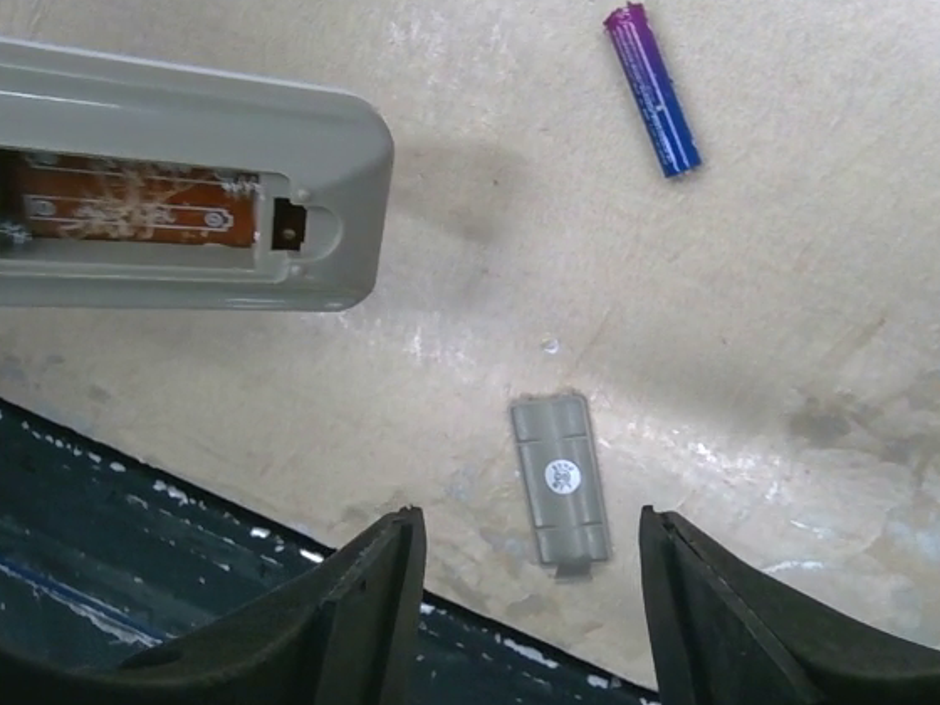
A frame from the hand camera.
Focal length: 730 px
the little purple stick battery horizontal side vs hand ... Right
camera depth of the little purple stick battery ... 18 cm
